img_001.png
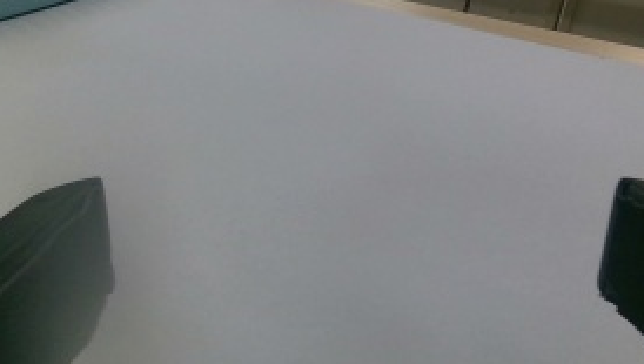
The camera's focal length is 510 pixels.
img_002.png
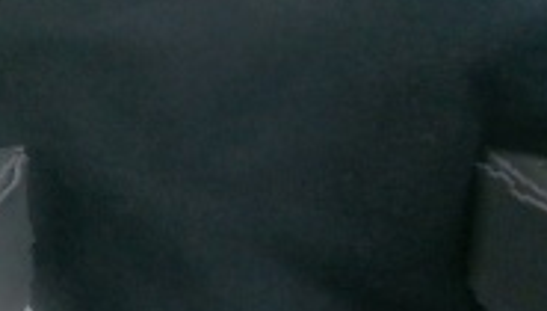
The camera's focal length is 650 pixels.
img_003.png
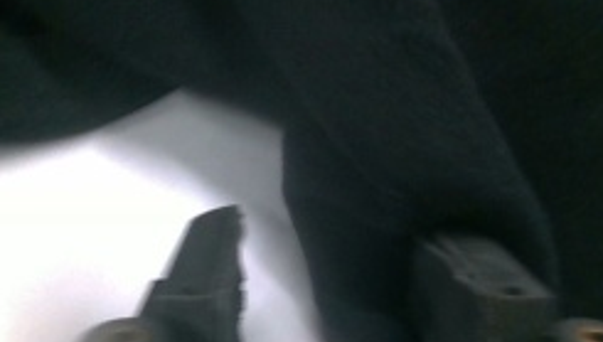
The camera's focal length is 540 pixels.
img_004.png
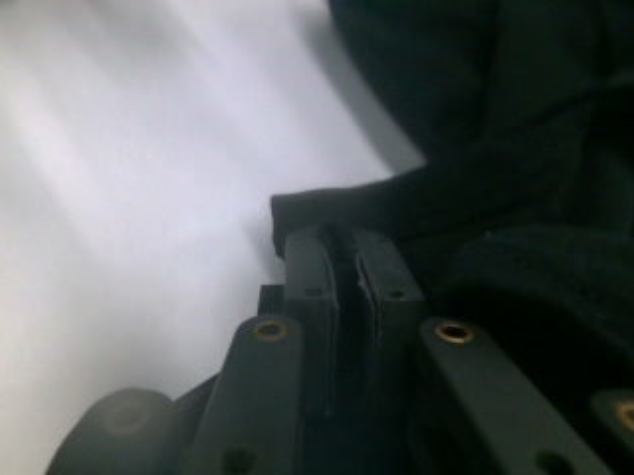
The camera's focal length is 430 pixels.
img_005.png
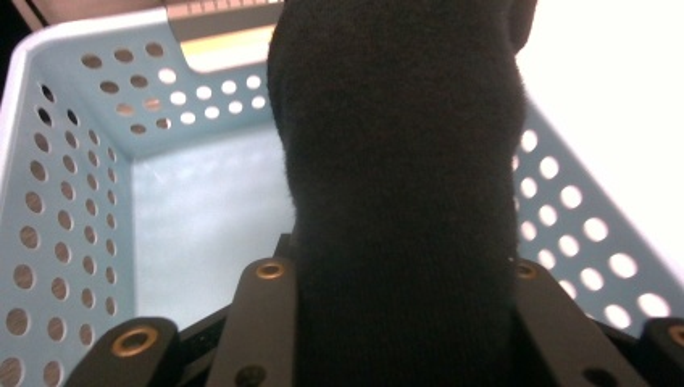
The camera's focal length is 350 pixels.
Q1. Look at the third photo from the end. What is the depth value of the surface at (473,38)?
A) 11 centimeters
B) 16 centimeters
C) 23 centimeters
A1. B)

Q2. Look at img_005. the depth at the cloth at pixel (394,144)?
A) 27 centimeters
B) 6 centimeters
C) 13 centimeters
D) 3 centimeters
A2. B)

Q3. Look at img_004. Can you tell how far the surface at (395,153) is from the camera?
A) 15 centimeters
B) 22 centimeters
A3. A)

